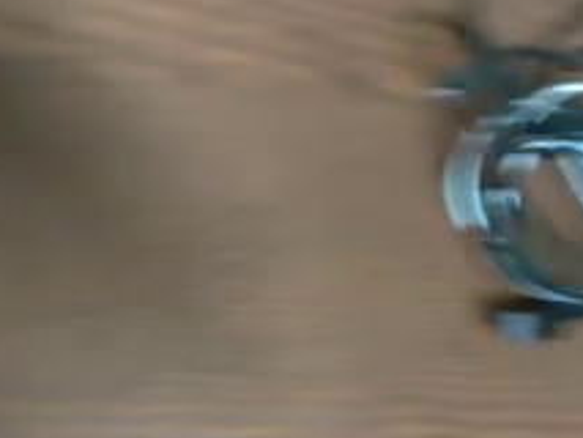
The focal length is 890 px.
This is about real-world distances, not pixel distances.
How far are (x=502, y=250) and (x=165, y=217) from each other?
0.519ft

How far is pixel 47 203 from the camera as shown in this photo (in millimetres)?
338

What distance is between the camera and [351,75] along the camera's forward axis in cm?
41.4

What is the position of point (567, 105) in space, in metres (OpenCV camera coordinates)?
(0.137, -0.057, 0.445)

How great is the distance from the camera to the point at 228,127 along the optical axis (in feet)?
1.25

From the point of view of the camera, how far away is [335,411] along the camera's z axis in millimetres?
356

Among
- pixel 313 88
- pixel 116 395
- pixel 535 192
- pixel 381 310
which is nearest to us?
pixel 116 395

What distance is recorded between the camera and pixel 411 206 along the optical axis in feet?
1.32

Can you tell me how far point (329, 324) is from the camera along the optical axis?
367 millimetres

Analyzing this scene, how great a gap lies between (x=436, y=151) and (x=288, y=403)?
0.14m

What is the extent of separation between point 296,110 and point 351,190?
4.3 cm

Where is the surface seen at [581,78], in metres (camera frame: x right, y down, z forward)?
(0.152, -0.074, 0.469)

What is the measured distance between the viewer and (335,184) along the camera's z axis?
39.0cm

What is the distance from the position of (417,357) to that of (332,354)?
0.04 metres

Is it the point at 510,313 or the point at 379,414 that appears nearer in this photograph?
the point at 379,414

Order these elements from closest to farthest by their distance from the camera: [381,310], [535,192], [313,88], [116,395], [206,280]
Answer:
1. [116,395]
2. [206,280]
3. [381,310]
4. [313,88]
5. [535,192]

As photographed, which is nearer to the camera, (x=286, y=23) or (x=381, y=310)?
(x=381, y=310)

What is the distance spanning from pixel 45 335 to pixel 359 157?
0.523ft

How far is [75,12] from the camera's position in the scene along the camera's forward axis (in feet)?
1.22

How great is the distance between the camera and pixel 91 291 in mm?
334

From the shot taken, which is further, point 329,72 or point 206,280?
point 329,72

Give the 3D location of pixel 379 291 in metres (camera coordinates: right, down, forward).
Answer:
(0.037, 0.030, 0.382)

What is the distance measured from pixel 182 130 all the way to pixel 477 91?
156mm
